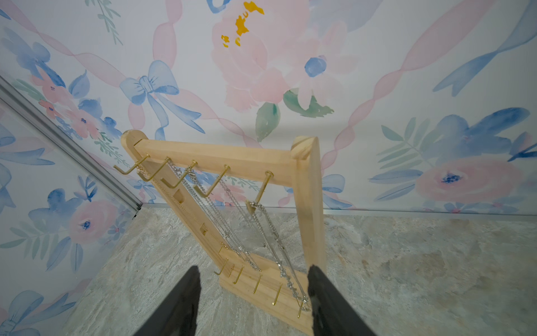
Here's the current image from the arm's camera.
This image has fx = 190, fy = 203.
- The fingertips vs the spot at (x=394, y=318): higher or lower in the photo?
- higher
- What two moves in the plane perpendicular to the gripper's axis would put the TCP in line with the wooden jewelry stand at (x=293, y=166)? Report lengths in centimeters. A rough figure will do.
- right 2 centimeters / up 4 centimeters
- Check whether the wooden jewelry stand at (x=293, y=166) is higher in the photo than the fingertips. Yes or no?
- yes
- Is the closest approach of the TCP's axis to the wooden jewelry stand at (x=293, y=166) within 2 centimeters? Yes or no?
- no
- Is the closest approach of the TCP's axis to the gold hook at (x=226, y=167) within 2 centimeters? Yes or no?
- no
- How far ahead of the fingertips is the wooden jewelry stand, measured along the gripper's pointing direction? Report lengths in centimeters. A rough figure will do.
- around 5 centimeters
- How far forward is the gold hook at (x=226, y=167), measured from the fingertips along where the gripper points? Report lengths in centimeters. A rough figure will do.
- around 8 centimeters
